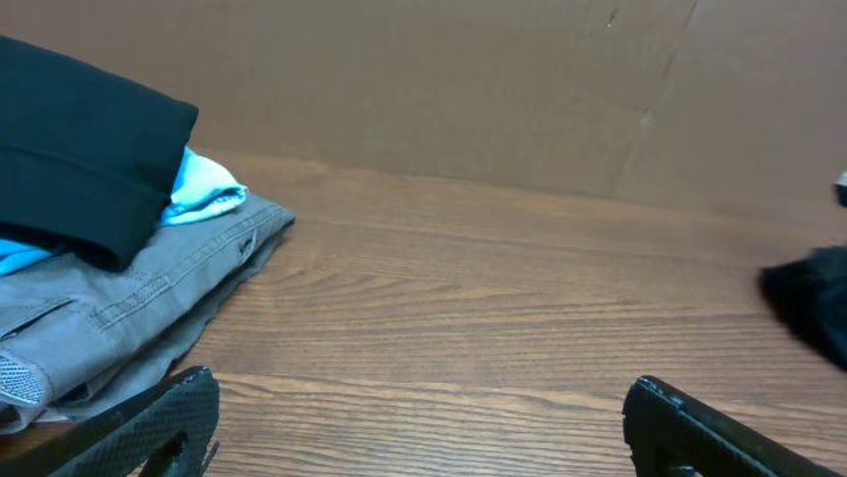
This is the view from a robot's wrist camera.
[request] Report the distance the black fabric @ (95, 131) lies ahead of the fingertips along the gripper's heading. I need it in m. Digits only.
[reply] 0.214
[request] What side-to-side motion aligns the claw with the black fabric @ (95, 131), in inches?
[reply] left: 8.6
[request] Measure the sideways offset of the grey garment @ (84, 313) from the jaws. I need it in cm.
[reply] left: 17.3
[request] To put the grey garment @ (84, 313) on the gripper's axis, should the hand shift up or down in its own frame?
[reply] down
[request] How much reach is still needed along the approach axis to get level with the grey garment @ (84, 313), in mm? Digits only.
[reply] 106
